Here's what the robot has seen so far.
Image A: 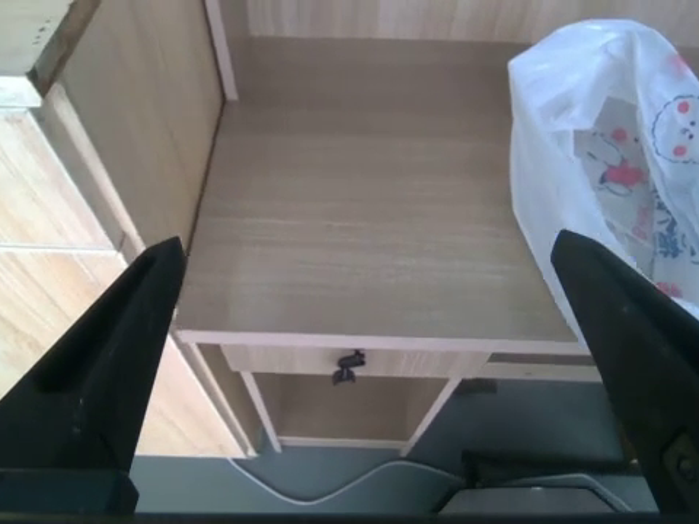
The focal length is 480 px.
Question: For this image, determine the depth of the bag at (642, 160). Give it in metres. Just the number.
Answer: 0.547

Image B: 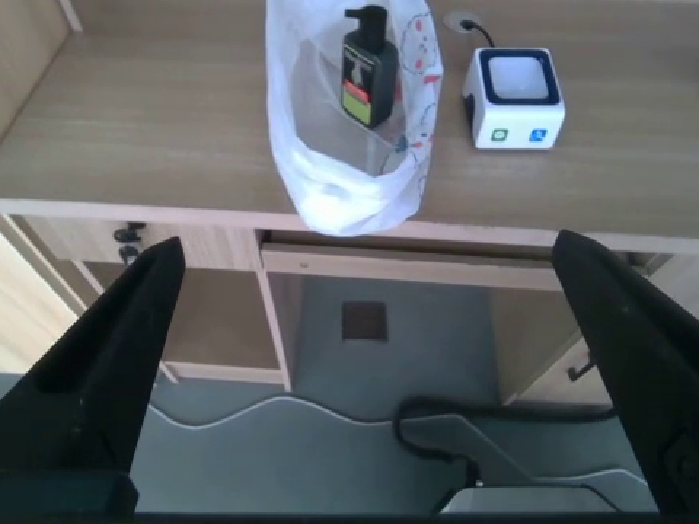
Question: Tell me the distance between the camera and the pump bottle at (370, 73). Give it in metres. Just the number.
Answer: 0.515

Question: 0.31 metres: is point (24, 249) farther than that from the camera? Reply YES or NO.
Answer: YES

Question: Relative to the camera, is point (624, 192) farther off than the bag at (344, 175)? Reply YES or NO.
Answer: YES

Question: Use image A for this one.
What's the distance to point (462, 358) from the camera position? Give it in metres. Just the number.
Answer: 0.506

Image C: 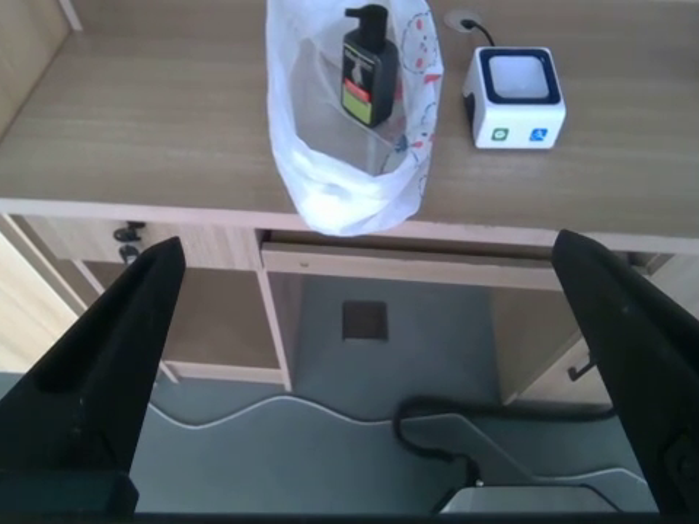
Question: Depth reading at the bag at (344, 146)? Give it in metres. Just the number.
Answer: 0.556

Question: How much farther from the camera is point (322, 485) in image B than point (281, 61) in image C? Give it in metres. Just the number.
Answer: 0.523

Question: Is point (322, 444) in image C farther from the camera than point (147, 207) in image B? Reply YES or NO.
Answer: YES

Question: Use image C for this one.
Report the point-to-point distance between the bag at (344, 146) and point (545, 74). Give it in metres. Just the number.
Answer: 0.237

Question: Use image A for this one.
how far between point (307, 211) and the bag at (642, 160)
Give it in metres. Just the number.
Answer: 0.372

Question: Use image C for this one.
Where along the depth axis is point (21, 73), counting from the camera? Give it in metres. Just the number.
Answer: 0.569

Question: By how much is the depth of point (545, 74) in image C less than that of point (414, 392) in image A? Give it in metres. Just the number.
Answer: 0.324

